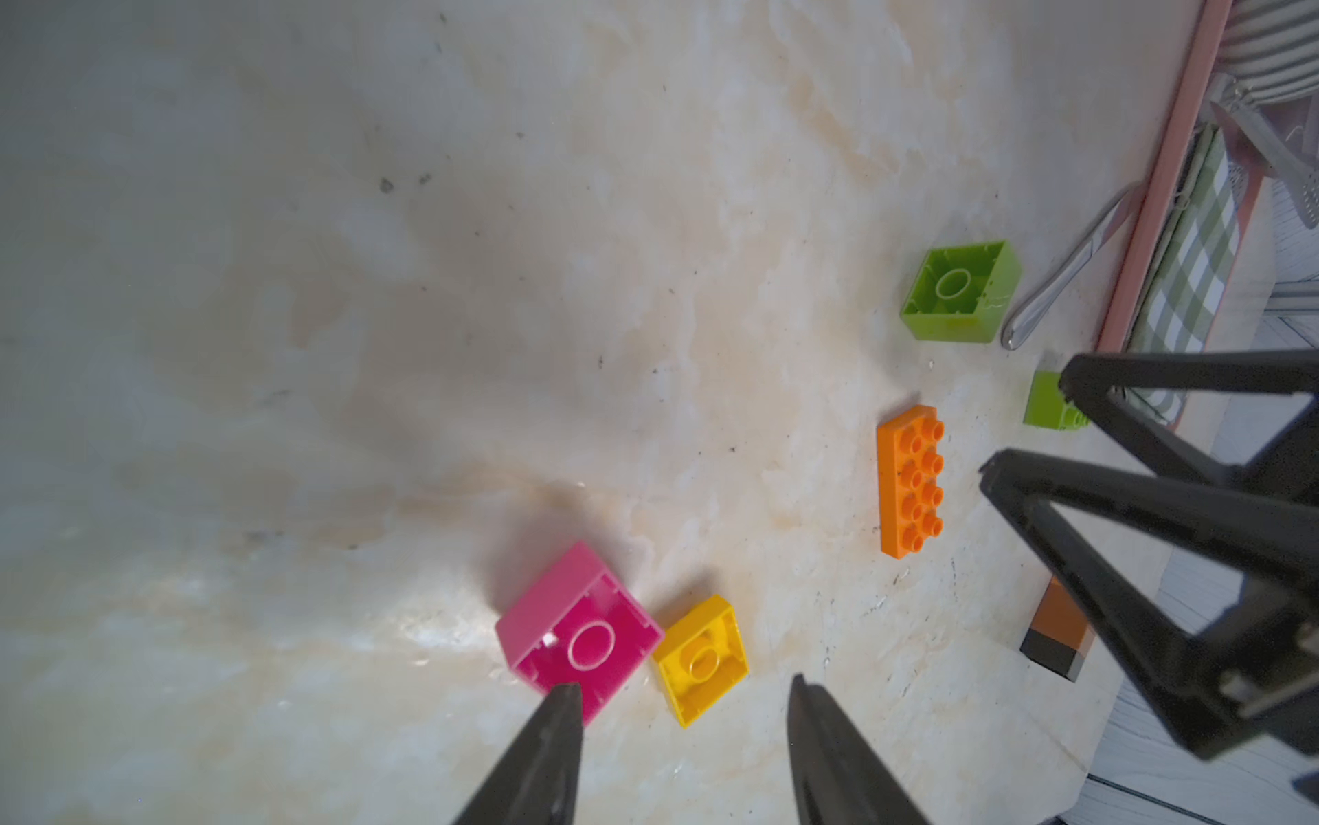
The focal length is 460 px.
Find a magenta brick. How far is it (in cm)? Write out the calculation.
Pixel: (579, 634)
Opposite edges: (530, 588), (625, 681)
Apparent span = √((625 - 530)² + (681 - 588)²) = 133 px
Real span ≈ 3.6 cm
Distance from the camera = focal length × real span / apparent span = 460 × 3.6 / 133 = 12.5 cm
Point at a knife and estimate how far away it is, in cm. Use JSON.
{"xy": [1023, 319], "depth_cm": 25.4}
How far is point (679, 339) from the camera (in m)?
0.143
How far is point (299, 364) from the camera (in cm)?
9.5
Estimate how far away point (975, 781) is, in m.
0.369
